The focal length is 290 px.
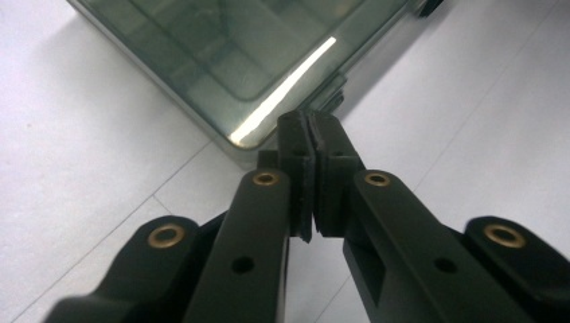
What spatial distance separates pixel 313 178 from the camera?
9.0cm

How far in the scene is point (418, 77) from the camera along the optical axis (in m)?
0.170

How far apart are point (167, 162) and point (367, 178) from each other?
99 millimetres

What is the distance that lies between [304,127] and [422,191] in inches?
3.30

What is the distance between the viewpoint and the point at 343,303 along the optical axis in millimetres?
133

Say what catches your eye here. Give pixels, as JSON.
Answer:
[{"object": "box", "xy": [234, 61]}, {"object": "dark latch", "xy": [332, 97]}]

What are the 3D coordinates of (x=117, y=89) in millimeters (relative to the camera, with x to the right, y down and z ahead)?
(-84, -36, 146)

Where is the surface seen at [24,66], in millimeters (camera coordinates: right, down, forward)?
(-129, -47, 143)

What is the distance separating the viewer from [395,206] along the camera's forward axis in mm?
70

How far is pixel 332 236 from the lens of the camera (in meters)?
0.092

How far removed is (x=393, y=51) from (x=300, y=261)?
13.1cm

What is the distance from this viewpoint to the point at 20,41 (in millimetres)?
146

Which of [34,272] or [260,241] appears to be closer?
[260,241]

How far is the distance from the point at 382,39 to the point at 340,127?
0.321 ft

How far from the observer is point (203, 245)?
67mm

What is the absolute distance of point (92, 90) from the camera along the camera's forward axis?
0.144 metres
